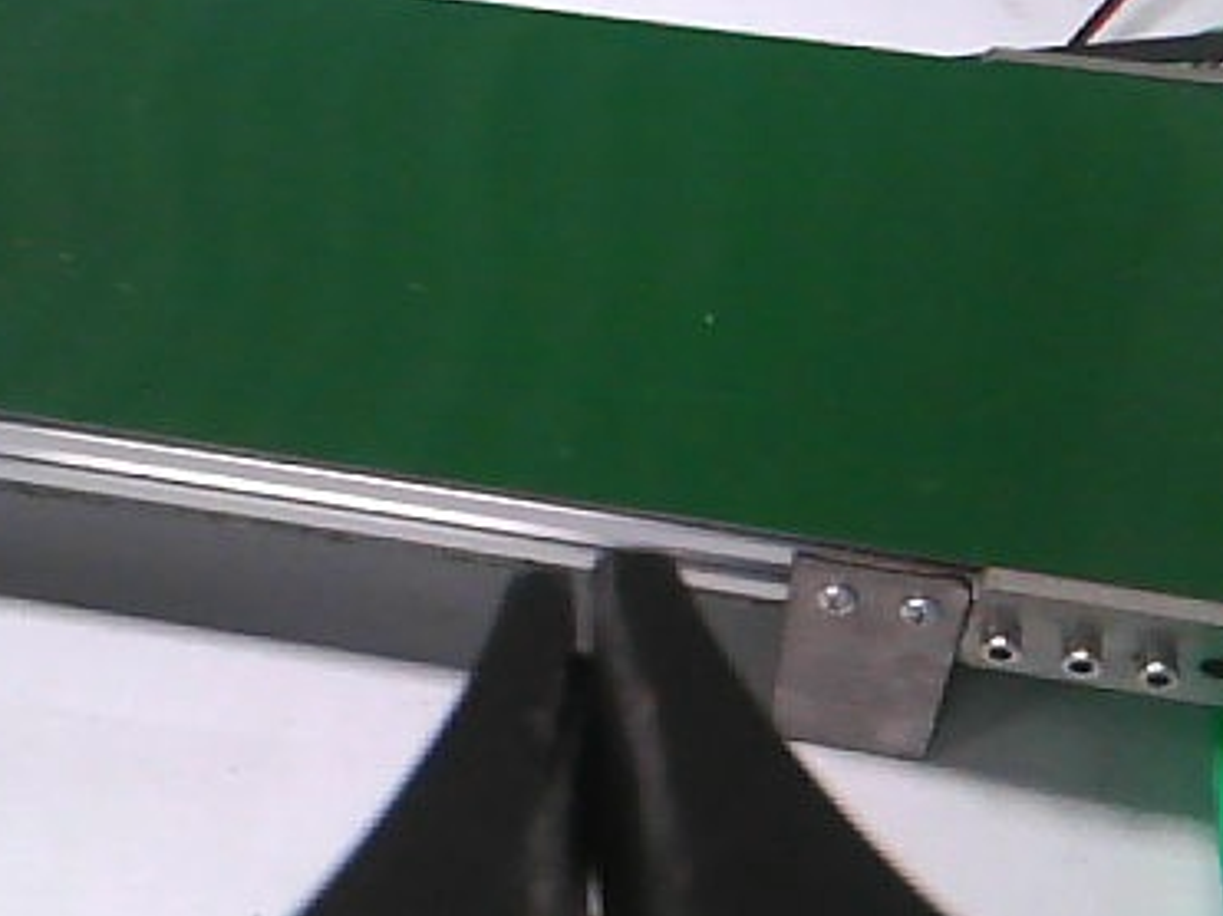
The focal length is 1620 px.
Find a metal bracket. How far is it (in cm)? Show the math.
Location: (868, 647)
Edges: (781, 640), (950, 671)
Size in pixels = sqrt((950 - 781)^2 + (671 - 640)^2) = 172 px
Physical size ≈ 3.4 cm
Depth = focal length * physical size / size in pixels = 1620 * 3.4 / 172 = 32.0 cm
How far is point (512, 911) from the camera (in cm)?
7.2
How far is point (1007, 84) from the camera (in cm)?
39.6
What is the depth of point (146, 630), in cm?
37.1
